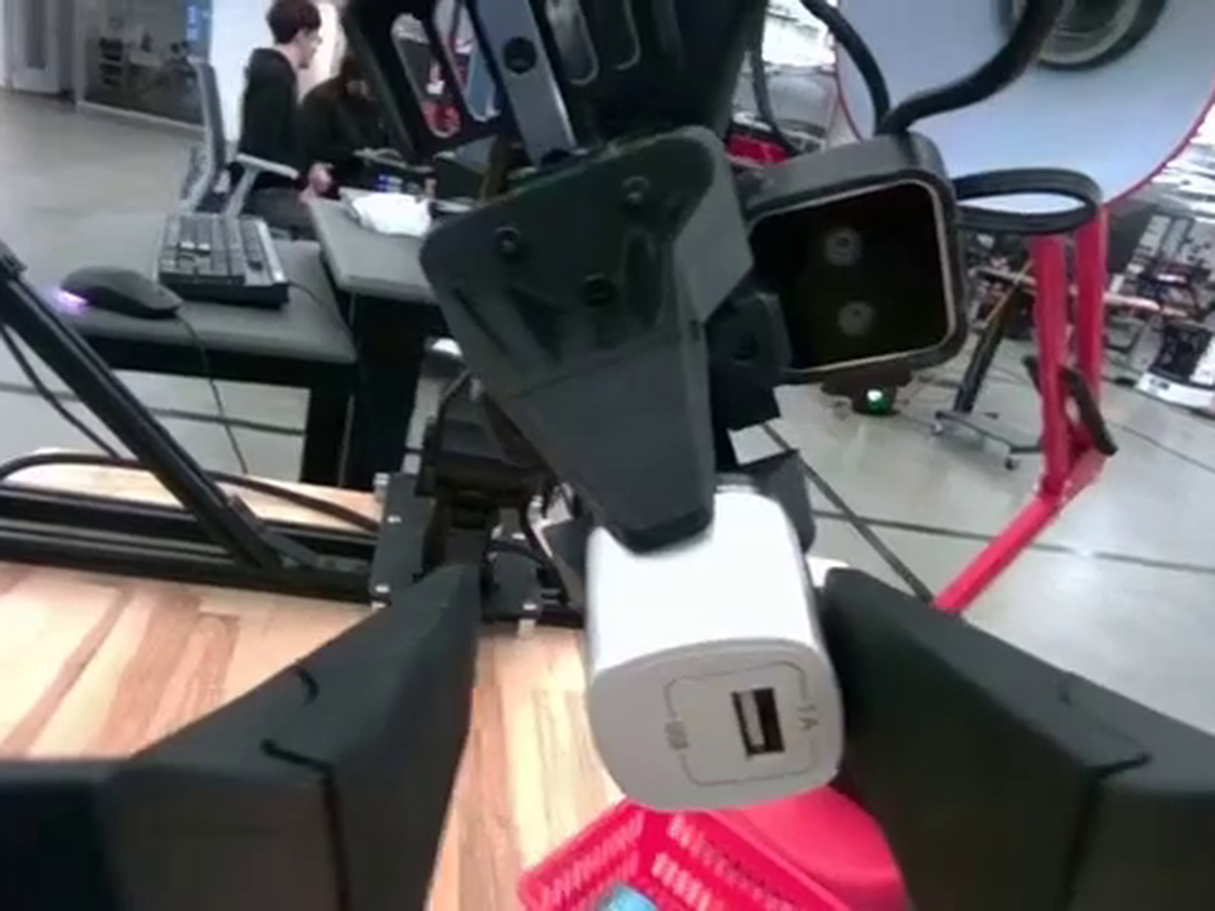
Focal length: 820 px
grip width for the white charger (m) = 0.03
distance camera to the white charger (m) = 0.09
